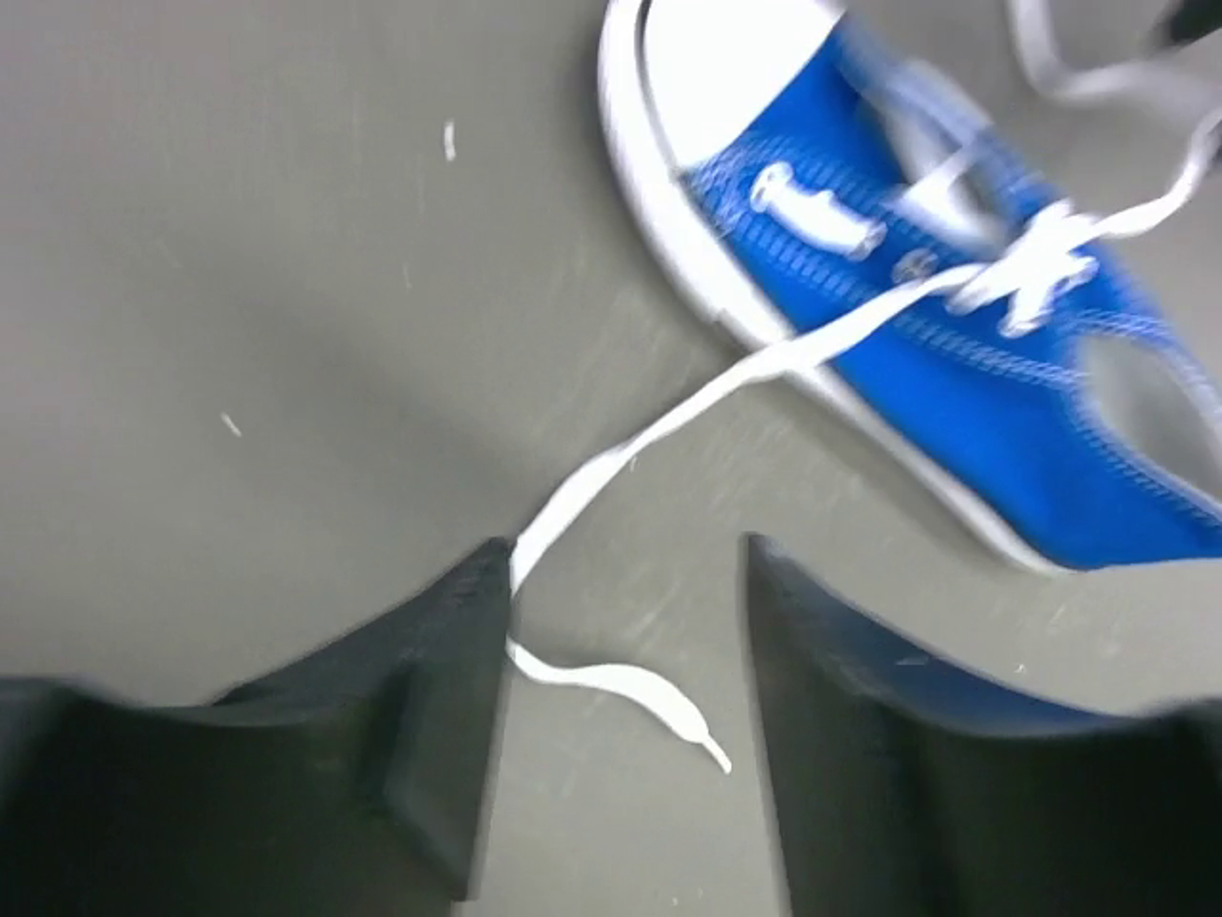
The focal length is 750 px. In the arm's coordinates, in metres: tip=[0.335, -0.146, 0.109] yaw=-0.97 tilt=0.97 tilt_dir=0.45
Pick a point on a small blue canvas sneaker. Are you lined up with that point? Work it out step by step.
Small blue canvas sneaker: pixel (829, 199)
Spot straight below the gripper: (567, 544)
Gap right in the picture ≈ 0.072 m
Gap up in the picture ≈ 0.103 m
Picture right, in the arm's axes = (cos(yaw), sin(yaw)) = (cos(-0.97), sin(-0.97)) = (0.565, -0.825)
Picture up, in the arm's axes = (-sin(yaw), cos(yaw)) = (0.825, 0.565)
Move = gap right × picture right + gap up × picture up = 0.072 × (0.565, -0.825) + 0.103 × (0.825, 0.565) = (0.126, -0.001) m
New position = tip + move = (0.335, -0.146) + (0.126, -0.001) = (0.461, -0.147) m
Length of the move = √(0.126² + (-0.001)²) = 0.126 m
Lined up (within 0.02 m)? 0.126 ≥ 0.02, so no
